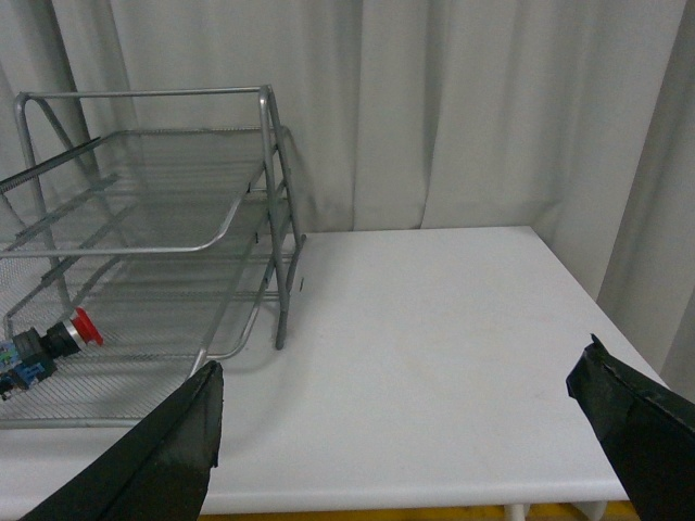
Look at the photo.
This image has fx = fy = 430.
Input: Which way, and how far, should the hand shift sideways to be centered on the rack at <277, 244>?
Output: Estimate: 9 cm to the left.
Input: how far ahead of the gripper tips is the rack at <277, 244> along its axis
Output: About 39 cm, forward only.
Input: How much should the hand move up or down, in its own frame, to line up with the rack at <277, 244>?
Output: Move 17 cm down.
